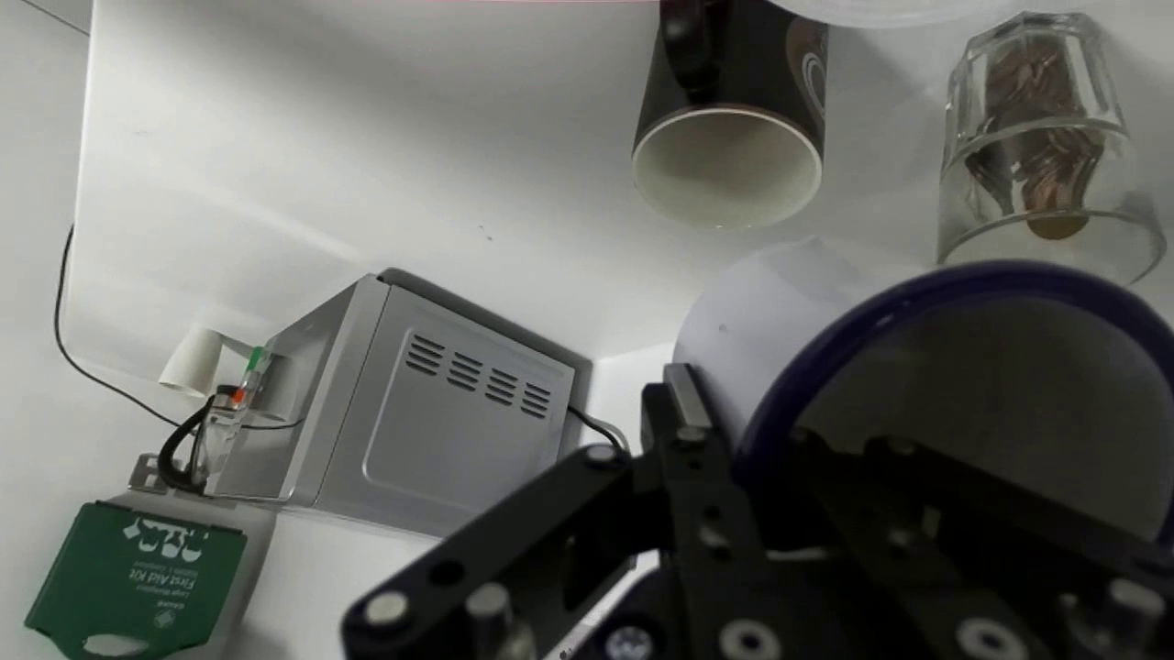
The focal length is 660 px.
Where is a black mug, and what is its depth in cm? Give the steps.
Pixel: (727, 149)
Edges: (641, 110), (822, 116)
Apparent span = √((822 - 641)² + (116 - 110)²) = 181 px
True span ≈ 7.8 cm
Depth = focal length · true span / apparent span = 660 · 7.8 / 181 = 28.4 cm
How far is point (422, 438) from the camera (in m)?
0.614
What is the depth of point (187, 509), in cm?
122.3
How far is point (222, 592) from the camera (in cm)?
121.9
